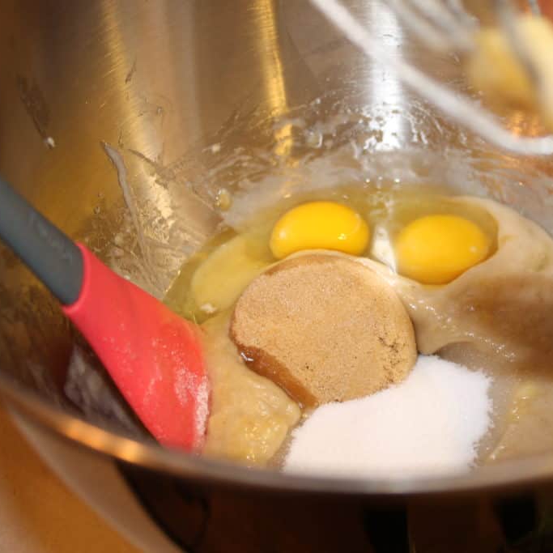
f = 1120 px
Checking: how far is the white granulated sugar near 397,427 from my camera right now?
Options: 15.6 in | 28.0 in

15.6 in

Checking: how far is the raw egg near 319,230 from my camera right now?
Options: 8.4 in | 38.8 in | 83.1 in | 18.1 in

18.1 in

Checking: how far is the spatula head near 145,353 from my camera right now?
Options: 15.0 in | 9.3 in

15.0 in

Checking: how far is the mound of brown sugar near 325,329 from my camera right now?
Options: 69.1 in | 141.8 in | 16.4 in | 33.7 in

16.4 in

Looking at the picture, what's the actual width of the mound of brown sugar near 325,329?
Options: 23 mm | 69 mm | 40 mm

69 mm

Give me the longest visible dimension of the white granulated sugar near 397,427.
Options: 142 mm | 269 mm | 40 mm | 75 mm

75 mm

